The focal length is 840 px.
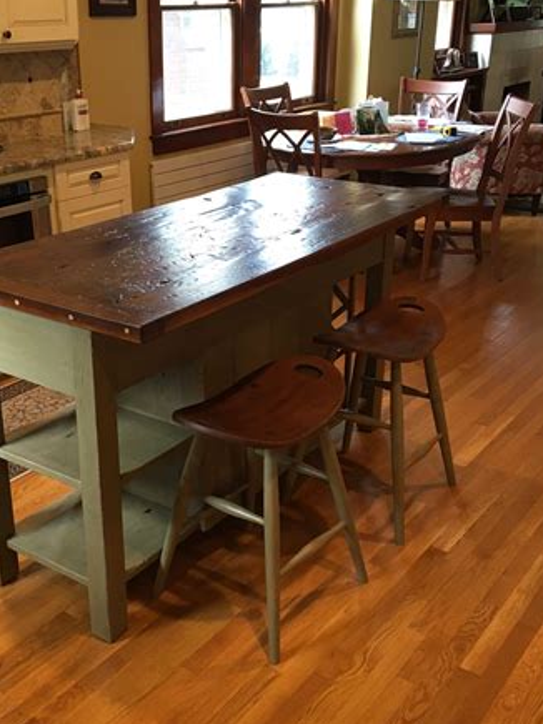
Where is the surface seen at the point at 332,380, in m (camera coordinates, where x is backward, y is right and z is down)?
(-2.23, 0.16, 0.05)

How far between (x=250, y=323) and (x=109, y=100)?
8.55 ft

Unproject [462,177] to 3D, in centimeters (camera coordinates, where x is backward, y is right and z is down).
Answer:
(-624, 139, -135)

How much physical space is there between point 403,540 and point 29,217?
6.74ft

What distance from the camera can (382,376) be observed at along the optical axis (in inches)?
128

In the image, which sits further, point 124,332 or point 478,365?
point 478,365

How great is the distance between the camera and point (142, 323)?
170 cm

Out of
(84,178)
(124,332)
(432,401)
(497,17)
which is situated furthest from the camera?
(497,17)

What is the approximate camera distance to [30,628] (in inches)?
85.7

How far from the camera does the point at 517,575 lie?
2.44 meters

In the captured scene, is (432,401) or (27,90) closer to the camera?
(432,401)

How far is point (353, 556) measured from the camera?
93.0 inches

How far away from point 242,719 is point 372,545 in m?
0.79

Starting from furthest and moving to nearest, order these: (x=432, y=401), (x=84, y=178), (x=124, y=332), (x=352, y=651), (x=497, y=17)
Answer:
(x=497, y=17)
(x=84, y=178)
(x=432, y=401)
(x=352, y=651)
(x=124, y=332)

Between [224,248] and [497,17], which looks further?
[497,17]

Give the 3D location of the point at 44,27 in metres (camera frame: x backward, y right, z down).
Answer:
(-3.72, -1.01, -1.48)

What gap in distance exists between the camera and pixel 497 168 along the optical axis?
596 cm

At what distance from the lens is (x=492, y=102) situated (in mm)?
8548

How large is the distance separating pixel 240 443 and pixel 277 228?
76 centimetres

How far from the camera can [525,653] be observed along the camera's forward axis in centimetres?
215

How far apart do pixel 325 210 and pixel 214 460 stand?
2.77ft

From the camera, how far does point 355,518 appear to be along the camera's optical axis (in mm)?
2691

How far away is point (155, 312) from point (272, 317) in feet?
2.28
